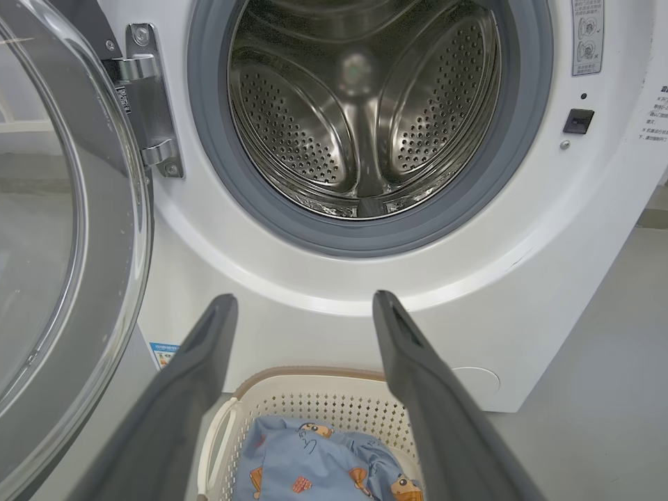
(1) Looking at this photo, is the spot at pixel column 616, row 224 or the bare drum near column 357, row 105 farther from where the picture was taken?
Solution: The bare drum near column 357, row 105.
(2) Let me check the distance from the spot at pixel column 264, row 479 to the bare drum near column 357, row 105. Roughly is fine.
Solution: Approx. 56 cm.
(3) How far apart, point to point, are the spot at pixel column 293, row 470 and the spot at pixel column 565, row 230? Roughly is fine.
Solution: Approx. 39 cm.
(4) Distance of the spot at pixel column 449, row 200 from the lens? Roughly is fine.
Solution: Approx. 37 cm.
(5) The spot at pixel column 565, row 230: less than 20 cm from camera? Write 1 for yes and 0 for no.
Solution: 0
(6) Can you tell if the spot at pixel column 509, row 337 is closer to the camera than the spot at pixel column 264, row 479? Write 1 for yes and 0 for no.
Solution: 0
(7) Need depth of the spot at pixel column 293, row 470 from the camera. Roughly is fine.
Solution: Approx. 39 cm.
